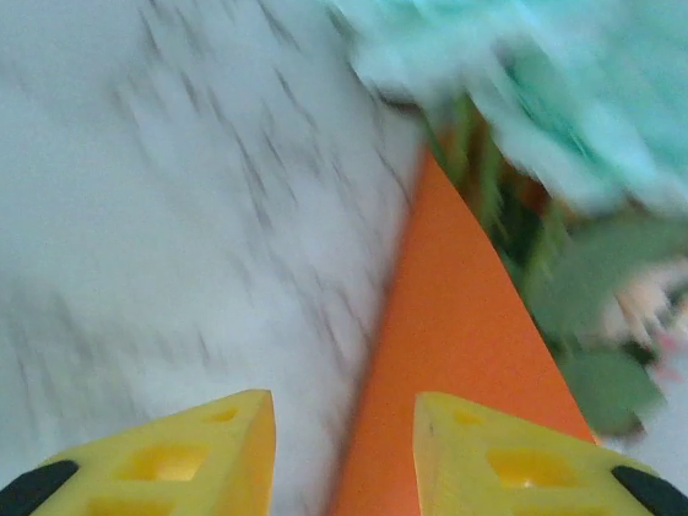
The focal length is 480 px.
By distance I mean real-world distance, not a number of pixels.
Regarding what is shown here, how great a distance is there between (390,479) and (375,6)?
0.14 meters

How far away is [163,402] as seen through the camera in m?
0.10

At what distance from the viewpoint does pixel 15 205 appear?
0.08 m

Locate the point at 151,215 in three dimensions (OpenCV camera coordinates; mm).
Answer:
(-37, -8, 92)

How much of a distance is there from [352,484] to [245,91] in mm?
125

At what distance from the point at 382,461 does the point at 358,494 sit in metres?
0.01

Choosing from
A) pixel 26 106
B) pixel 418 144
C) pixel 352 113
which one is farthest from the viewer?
pixel 418 144

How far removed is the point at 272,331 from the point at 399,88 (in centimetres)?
6.8

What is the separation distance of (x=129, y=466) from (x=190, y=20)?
0.08 metres

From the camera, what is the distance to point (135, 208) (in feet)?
0.29

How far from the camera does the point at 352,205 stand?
13.1 centimetres

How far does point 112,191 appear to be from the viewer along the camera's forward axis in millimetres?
86

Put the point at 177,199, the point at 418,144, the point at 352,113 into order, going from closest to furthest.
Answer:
the point at 177,199
the point at 352,113
the point at 418,144

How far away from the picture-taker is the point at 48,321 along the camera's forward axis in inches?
3.27

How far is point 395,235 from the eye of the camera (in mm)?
148

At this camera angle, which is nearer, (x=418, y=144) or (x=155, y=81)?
(x=155, y=81)

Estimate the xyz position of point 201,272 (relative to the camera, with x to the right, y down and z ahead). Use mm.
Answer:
(-30, 3, 103)

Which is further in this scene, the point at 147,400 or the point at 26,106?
the point at 147,400

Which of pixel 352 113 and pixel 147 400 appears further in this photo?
pixel 352 113

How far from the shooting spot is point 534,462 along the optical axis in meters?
0.07

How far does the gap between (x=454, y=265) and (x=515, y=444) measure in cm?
7.9

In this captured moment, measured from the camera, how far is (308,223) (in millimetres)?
121

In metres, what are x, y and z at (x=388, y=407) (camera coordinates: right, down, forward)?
(0.014, 0.048, 0.152)
